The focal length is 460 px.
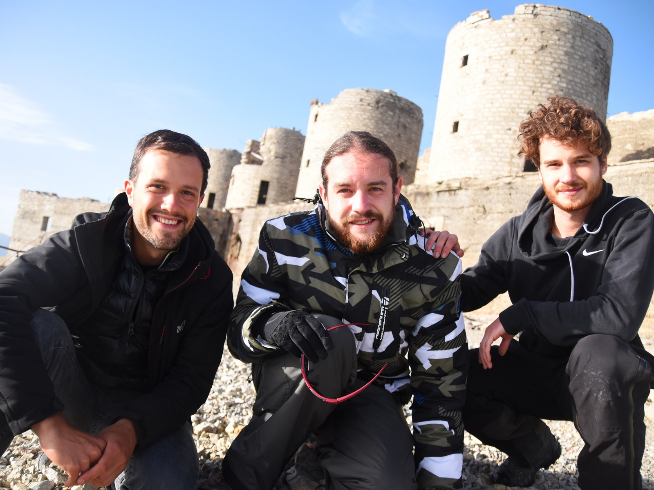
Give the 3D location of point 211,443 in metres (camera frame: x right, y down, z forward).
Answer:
(-0.66, 1.14, 2.65)

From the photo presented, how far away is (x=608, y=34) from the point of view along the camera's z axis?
11.3m

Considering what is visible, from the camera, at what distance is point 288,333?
76.1 inches

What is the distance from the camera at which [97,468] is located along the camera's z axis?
1.68m

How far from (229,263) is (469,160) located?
8398 mm

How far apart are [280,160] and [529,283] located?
19.8 metres

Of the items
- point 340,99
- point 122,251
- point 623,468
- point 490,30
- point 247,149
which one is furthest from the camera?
point 247,149

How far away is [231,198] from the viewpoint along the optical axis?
73.3 ft

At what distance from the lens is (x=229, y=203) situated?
22559mm

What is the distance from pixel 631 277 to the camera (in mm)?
2167

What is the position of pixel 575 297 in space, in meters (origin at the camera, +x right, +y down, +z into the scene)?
(1.30, 0.28, 2.45)

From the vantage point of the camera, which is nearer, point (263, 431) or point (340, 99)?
point (263, 431)

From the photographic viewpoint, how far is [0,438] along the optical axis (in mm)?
1774

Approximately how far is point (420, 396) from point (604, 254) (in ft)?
3.89

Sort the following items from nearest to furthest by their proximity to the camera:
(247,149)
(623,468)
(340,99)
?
1. (623,468)
2. (340,99)
3. (247,149)

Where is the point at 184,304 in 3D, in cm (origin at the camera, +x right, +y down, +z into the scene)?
(-70, 29, 227)

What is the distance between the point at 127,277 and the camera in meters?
2.26

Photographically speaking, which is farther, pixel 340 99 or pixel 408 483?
pixel 340 99

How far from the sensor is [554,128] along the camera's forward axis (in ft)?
8.48

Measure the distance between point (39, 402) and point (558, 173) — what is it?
8.76 feet

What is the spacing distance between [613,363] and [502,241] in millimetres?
1071

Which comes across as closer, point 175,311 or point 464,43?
point 175,311

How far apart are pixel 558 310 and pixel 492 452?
1185 mm
